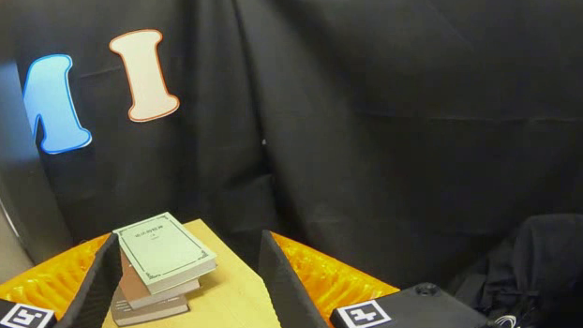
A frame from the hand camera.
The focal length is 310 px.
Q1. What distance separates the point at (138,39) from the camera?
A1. 28.1 in

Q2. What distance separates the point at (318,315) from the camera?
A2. 3.6 in

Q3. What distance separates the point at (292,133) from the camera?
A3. 33.6 in

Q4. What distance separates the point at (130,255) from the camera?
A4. 23.0 in

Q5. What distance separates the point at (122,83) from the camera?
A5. 28.3 in

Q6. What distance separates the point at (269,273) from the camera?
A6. 5.5 in

